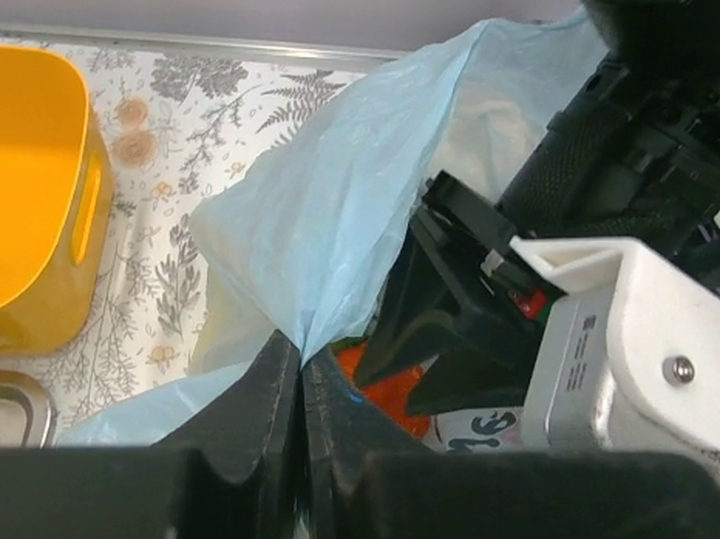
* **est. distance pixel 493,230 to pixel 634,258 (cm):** 6
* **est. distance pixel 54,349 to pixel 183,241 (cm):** 13
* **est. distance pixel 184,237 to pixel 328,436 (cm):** 43
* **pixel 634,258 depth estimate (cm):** 14
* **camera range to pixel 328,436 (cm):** 8
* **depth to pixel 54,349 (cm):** 44
